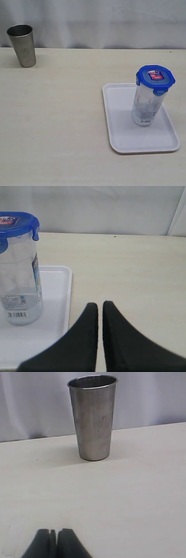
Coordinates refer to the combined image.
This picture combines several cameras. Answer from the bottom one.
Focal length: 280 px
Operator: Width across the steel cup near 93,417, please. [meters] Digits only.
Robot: 0.072
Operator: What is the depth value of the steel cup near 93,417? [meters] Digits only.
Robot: 0.497
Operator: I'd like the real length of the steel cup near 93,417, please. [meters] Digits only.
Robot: 0.162
